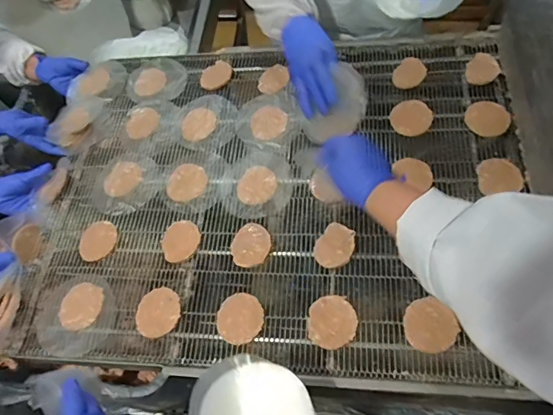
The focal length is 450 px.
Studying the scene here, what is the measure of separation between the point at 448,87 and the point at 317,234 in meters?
0.358

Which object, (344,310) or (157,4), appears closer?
(344,310)

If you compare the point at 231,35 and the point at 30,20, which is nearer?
the point at 30,20

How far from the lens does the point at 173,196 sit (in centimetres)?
76.3

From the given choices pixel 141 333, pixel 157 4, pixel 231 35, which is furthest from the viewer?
pixel 231 35

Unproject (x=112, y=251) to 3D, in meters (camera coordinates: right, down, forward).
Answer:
(-0.264, 0.071, 0.725)

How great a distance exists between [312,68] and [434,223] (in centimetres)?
35.3

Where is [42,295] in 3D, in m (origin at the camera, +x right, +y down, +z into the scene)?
(-0.368, 0.139, 0.710)

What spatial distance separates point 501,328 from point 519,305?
2.6 cm

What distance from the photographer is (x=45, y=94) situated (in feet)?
3.568

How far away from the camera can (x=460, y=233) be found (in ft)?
1.402

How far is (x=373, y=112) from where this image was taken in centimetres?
80.6

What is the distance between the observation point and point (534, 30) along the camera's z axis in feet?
2.073

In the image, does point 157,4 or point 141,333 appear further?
point 157,4

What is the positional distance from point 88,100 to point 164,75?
15.3 cm

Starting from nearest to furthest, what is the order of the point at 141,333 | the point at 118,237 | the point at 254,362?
the point at 254,362 → the point at 141,333 → the point at 118,237

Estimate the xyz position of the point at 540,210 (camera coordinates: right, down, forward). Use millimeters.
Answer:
(211, 2, 362)

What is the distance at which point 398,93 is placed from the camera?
0.821m

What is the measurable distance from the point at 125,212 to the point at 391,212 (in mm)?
453

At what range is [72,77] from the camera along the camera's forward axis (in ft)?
3.175

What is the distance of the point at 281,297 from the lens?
649 millimetres

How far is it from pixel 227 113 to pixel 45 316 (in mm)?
453

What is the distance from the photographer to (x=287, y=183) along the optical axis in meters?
0.737
